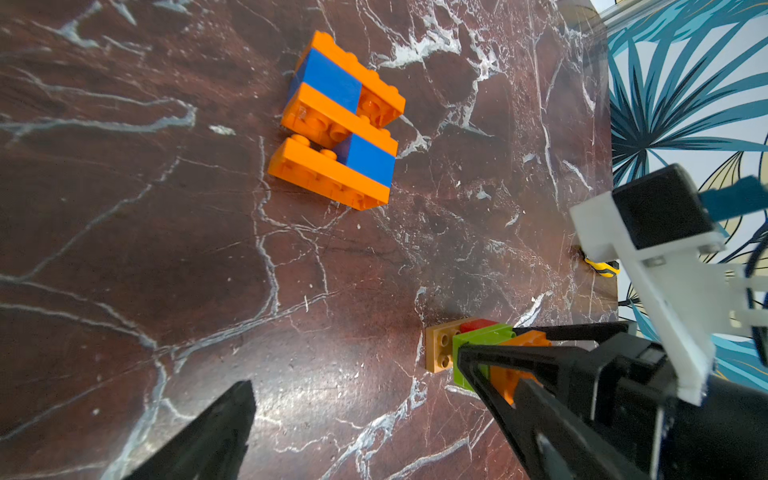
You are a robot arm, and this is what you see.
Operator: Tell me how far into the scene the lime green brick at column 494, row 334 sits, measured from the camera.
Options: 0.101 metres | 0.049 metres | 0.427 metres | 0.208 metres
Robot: 0.208 metres
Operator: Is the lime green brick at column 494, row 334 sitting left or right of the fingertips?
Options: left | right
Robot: right
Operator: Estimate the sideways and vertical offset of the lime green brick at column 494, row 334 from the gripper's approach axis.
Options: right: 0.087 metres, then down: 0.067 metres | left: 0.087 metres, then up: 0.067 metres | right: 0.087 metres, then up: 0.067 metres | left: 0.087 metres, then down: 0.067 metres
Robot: right: 0.087 metres, then down: 0.067 metres
